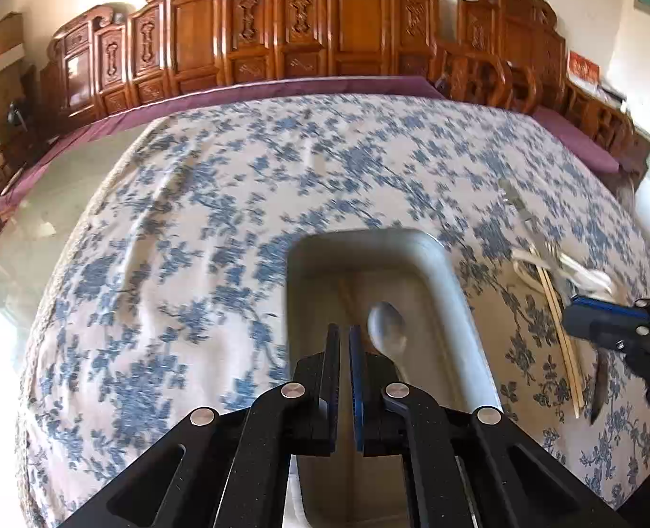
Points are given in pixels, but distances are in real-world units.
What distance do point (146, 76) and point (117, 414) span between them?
1.406 m

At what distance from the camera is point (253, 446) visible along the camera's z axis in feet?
0.196

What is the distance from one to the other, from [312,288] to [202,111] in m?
0.531

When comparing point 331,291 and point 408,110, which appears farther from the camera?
point 408,110

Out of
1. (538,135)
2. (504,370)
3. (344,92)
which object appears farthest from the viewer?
(344,92)

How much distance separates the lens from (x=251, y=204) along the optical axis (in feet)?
1.085

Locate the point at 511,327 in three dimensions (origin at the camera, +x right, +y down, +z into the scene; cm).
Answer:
(16.9, 5.9, 22.3)

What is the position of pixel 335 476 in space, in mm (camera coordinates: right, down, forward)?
(4, 141, 157)

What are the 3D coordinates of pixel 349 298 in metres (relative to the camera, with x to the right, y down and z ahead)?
(0.020, 0.029, 0.247)

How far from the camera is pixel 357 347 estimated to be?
103 mm

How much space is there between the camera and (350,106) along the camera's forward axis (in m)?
0.528

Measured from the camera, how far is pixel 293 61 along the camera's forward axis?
1003 mm

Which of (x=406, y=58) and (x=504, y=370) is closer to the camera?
(x=504, y=370)

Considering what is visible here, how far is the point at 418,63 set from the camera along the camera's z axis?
1012 millimetres

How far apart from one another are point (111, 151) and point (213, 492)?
0.665m

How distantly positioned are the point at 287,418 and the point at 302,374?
0.021 m

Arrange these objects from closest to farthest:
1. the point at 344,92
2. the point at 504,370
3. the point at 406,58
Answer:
the point at 504,370, the point at 344,92, the point at 406,58

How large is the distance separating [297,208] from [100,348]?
261mm

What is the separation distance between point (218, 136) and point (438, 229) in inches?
15.45

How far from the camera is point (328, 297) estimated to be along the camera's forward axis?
0.248m

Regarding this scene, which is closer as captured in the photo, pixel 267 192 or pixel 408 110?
pixel 267 192

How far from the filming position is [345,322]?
0.234 metres

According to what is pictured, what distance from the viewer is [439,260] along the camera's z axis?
217 millimetres
